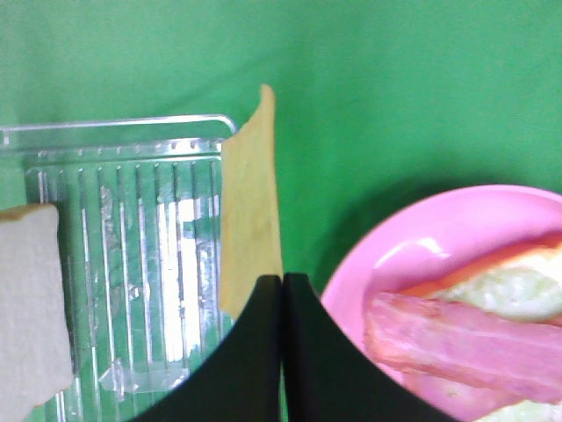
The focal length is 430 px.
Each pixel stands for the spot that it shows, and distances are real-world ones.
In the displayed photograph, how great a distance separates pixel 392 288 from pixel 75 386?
0.667 ft

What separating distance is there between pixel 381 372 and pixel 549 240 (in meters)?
0.236

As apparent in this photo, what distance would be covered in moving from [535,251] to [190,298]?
0.206m

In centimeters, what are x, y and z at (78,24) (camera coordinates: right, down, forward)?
(-11.4, -9.5, 24.9)

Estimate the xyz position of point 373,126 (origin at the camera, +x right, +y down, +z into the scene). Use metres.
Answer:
(0.058, -0.040, 0.265)

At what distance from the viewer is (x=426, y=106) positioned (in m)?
0.266

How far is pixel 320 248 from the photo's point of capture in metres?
0.271

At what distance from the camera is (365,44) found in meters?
0.259

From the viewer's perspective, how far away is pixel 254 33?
25.5 centimetres

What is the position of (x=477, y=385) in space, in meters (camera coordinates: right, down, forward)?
(0.115, 0.113, 0.254)

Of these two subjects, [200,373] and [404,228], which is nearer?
[200,373]

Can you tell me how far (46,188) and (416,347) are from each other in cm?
23.5

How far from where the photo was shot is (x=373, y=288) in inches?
10.64

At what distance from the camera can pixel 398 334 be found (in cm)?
25.2

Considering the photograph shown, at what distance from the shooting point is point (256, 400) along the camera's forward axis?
0.064 metres

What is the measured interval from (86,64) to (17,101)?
4.5 cm

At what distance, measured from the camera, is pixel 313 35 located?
0.844ft

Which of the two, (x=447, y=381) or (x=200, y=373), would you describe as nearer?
(x=200, y=373)

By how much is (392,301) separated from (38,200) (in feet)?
0.707

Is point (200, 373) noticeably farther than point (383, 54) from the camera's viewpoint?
No

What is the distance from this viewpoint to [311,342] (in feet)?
0.271
